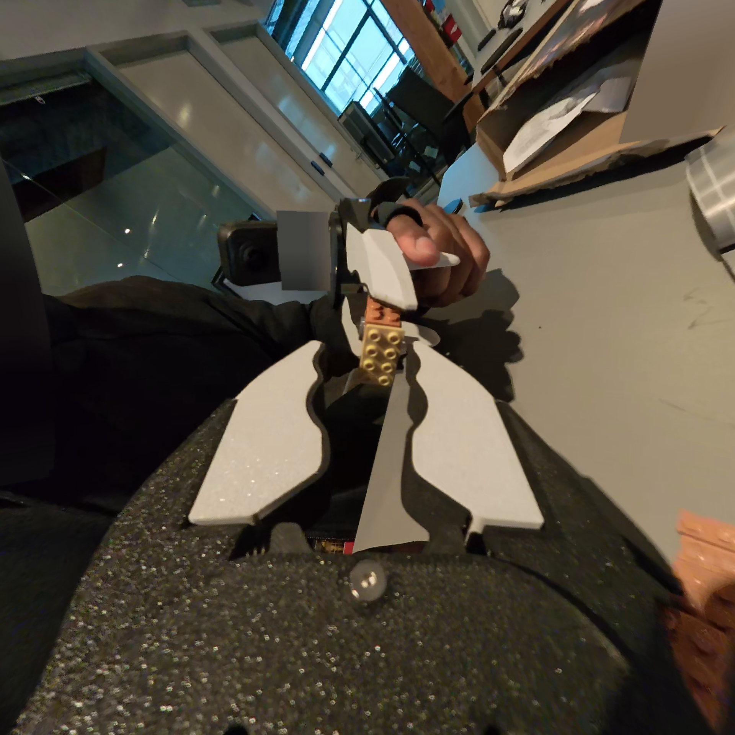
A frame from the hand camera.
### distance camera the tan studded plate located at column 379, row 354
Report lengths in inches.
5.3 inches

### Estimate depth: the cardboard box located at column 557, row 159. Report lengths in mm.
345 millimeters

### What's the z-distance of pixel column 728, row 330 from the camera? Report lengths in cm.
14.3 centimeters

